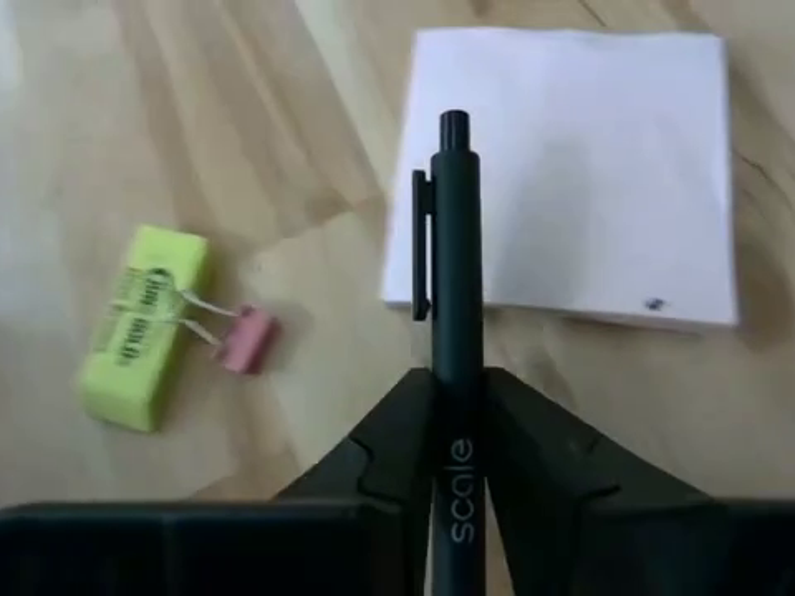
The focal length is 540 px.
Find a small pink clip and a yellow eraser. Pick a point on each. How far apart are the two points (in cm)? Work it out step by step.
Small pink clip: pixel (254, 325), depth ≈ 13.1 cm
Yellow eraser: pixel (133, 350), depth ≈ 13.0 cm
Difference in the image plane ≈ 3.0 cm
Depth difference = 13.1 - 13.0 = 0.1 cm
Straight-line distance = √(difference in the image plane² + depth difference²) = √(3.0² + 0.1²) = 3.0 cm
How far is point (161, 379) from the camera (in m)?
0.13
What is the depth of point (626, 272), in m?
0.12
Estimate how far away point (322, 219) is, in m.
0.14
